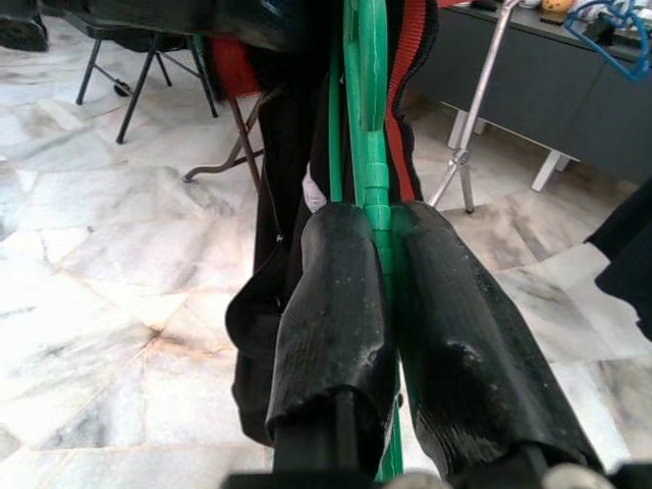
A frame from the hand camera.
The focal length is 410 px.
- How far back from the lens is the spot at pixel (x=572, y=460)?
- 6.5 centimetres
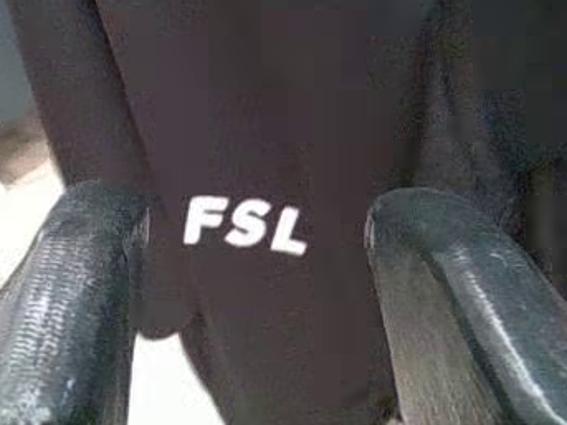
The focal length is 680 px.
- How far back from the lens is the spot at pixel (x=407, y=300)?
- 8.6 centimetres
